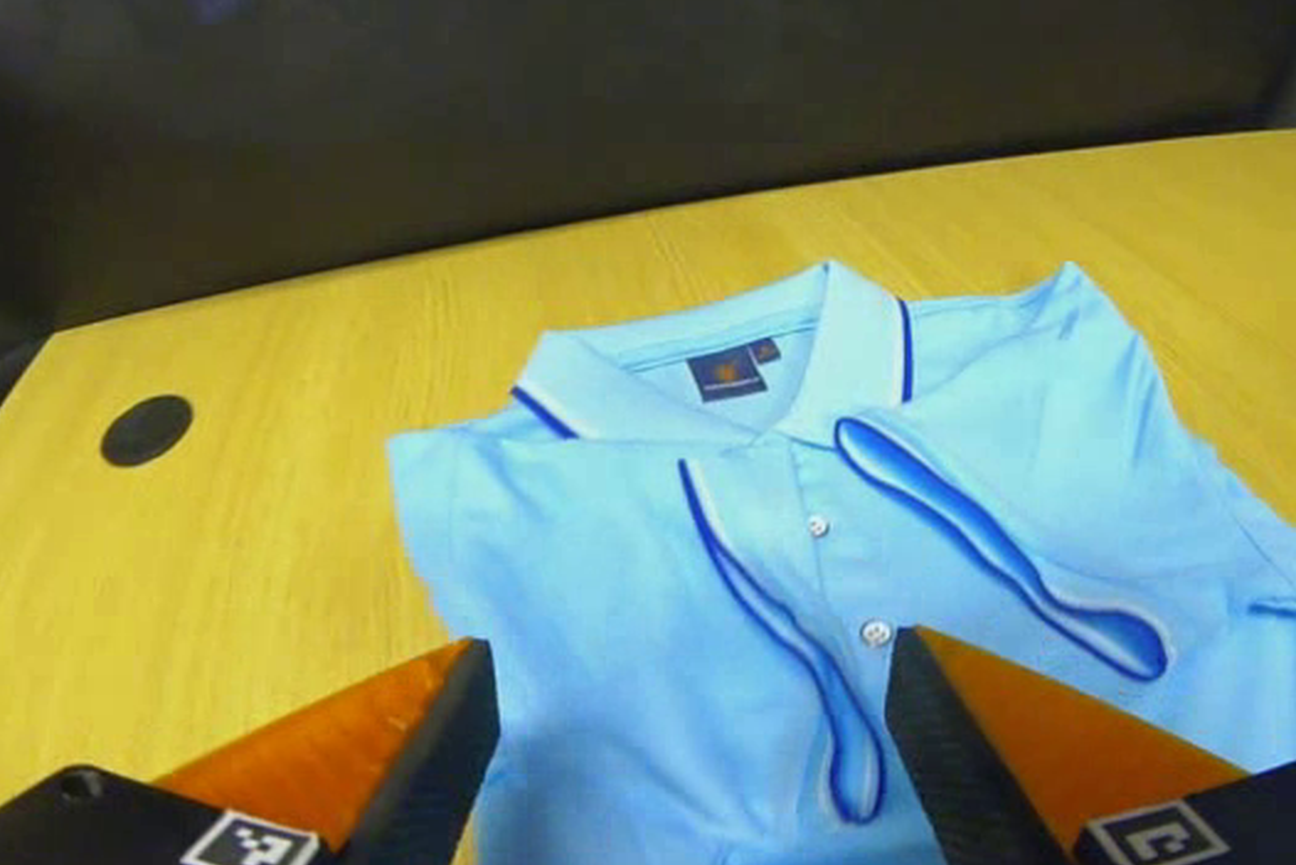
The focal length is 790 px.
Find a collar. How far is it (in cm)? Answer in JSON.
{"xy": [580, 385], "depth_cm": 32.0}
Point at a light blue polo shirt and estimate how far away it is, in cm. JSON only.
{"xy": [942, 471], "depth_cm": 25.5}
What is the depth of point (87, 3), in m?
0.284
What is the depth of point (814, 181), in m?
0.465
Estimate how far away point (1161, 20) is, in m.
0.433
